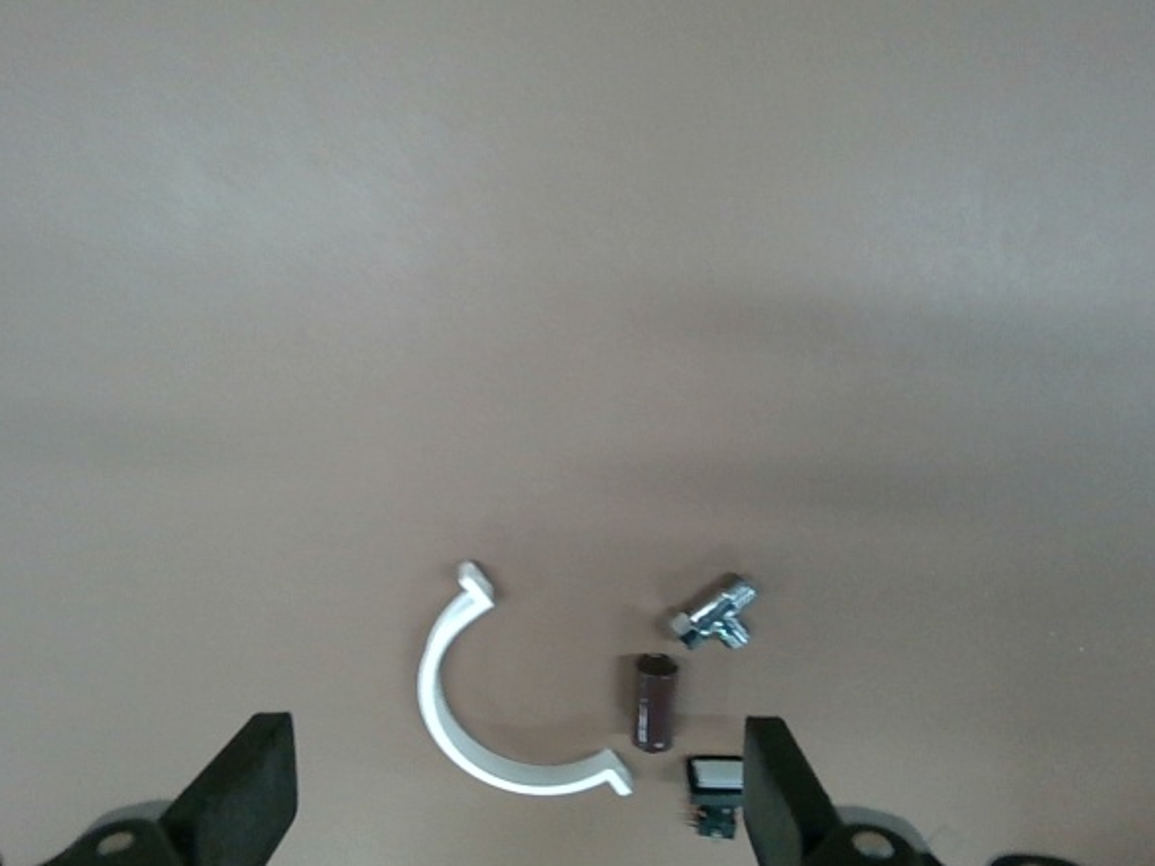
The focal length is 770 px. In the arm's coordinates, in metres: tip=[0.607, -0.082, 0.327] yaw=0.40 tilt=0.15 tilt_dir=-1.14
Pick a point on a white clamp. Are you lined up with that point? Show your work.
White clamp: pixel (603, 768)
Spot straight below the gripper: (547, 444)
Gap right in the image ≈ 0.032 m
Gap up in the image ≈ -0.232 m
Image right, in the arm's axes = (cos(yaw), sin(yaw)) = (cos(0.40), sin(0.40)) = (0.921, 0.389)
Image up, in the arm's axes = (-sin(yaw), cos(yaw)) = (-0.389, 0.921)
Move = gap right × image right + gap up × image up = 0.032 × (0.921, 0.389) + (-0.232) × (-0.389, 0.921) = (0.120, -0.201) m
Target = tip + move = (0.607, -0.082) + (0.120, -0.201) = (0.727, -0.283) m
Distance to move = √(0.120² + (-0.201)²) = 0.234 m
Lined up (within 0.02 m)? 0.234 ≥ 0.02, so no
